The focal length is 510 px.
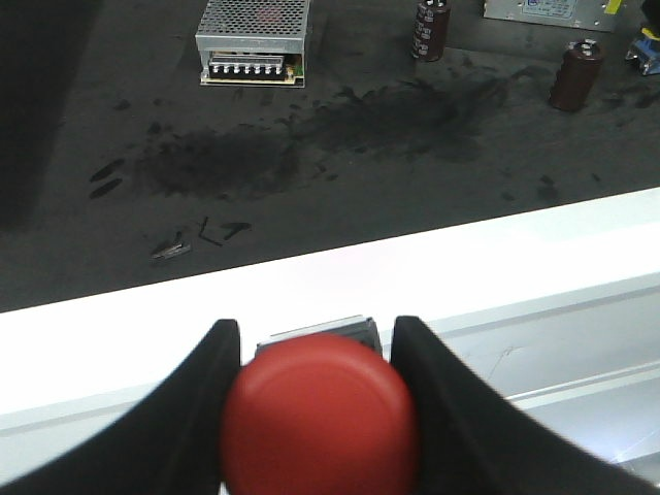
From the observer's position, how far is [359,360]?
0.312 ft

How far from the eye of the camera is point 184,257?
34.7 centimetres

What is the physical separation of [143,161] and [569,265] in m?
0.32

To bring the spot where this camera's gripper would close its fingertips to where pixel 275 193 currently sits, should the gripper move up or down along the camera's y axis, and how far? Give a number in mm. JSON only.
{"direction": "up", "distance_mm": 54}

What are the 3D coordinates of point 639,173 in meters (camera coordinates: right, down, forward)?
(0.244, -0.039, 0.390)

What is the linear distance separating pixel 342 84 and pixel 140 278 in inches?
10.05

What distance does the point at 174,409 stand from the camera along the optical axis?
7.9cm

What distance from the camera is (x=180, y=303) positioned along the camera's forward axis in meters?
0.30

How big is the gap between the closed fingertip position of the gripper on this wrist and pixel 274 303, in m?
0.18

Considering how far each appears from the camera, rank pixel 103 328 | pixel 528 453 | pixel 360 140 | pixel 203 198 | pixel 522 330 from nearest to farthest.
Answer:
pixel 528 453 < pixel 103 328 < pixel 522 330 < pixel 203 198 < pixel 360 140

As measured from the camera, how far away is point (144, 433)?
7.2 cm

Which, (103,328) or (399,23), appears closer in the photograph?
(103,328)

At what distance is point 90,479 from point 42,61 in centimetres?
54.2

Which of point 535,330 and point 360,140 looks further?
point 360,140

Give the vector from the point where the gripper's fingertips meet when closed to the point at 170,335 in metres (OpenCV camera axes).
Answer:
(-0.084, 0.033, 0.169)

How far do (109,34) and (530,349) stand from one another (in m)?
0.50

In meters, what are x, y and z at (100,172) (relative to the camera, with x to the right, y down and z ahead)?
(-0.171, -0.041, 0.402)

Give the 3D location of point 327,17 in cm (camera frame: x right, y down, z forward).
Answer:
(1.0, -22.4, 55.0)

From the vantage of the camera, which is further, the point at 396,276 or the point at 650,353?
the point at 650,353

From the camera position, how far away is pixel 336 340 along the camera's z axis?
0.10 meters

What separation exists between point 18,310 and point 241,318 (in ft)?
0.43

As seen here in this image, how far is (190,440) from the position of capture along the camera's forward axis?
72 millimetres

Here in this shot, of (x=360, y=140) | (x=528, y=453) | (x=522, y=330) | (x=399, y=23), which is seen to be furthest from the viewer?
(x=399, y=23)

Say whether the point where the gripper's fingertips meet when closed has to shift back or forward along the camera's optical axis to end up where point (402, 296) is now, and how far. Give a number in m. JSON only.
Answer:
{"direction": "forward", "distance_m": 0.181}

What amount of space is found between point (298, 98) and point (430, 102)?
0.385 ft

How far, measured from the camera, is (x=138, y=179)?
396 millimetres

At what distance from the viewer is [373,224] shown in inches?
14.28
